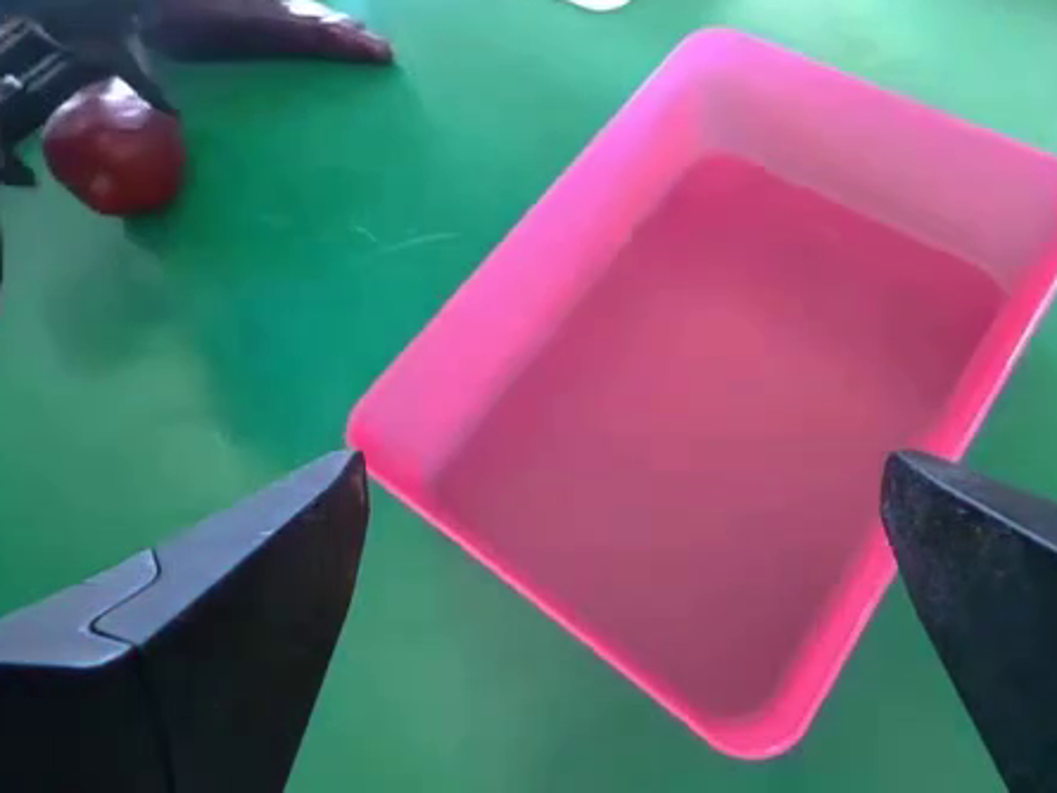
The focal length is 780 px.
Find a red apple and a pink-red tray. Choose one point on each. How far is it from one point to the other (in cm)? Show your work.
Red apple: pixel (112, 141), depth ~ 39.9 cm
Pink-red tray: pixel (747, 316), depth ~ 36.3 cm
Difference across the image ~ 33.5 cm
Depth difference = 39.9 - 36.3 = 3.6 cm
Distance = sqrt(difference across the image**2 + depth difference**2) = sqrt(33.5**2 + 3.6**2) = 33.7 cm
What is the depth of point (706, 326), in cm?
36.3
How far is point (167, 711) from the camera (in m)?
0.06
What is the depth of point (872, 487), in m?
0.32
